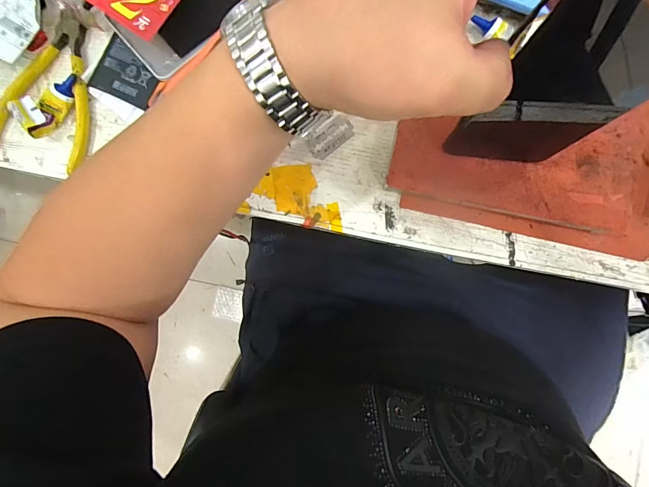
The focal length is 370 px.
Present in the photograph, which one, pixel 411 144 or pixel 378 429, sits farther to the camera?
pixel 411 144

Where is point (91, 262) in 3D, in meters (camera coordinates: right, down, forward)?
(-0.134, 0.011, 0.211)

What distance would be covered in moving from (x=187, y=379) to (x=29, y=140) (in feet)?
2.965

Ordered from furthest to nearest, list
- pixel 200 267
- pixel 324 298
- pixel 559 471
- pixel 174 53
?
pixel 200 267 → pixel 324 298 → pixel 174 53 → pixel 559 471

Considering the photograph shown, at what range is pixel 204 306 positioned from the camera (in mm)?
1061

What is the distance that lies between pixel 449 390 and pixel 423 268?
23.9 cm

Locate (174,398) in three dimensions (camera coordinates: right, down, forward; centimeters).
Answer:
(-42.6, 43.7, 104.9)

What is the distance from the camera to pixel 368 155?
315mm

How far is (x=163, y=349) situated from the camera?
996 mm

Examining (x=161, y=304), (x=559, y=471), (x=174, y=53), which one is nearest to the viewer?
(x=559, y=471)

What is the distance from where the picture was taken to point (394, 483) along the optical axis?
0.695ft

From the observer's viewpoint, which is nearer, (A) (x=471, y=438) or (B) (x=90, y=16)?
(A) (x=471, y=438)

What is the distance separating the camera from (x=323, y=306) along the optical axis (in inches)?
18.22

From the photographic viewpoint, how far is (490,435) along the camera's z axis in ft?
0.780

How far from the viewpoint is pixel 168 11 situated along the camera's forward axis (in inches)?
10.98

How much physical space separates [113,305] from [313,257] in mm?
289

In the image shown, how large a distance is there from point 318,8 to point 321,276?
367mm

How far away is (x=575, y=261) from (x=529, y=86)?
0.500 feet

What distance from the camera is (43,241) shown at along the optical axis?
0.205 m

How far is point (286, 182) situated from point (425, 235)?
0.410ft

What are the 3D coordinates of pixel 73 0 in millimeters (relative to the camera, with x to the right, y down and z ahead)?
(-203, -197, 289)

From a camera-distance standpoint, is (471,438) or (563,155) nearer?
(471,438)

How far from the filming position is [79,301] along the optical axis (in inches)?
8.48
